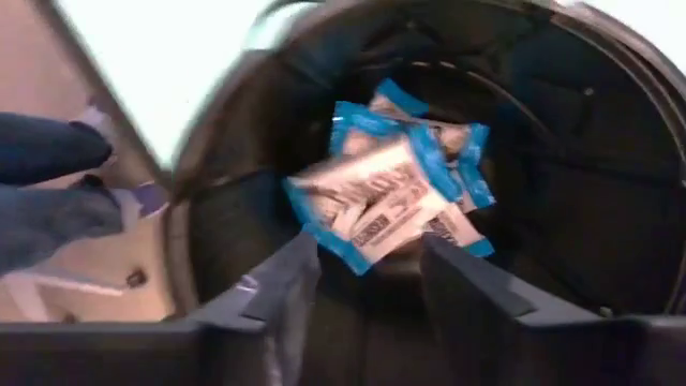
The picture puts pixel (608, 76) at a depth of 4.3 inches.
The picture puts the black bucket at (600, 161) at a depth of 5.7 inches.
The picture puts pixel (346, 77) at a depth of 8.1 inches.
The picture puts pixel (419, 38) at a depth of 6.1 inches.
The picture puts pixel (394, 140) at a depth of 8.5 inches.
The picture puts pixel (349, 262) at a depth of 9.5 inches.
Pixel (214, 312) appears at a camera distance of 2.4 inches.
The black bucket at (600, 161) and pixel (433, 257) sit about 4.0 inches from each other.
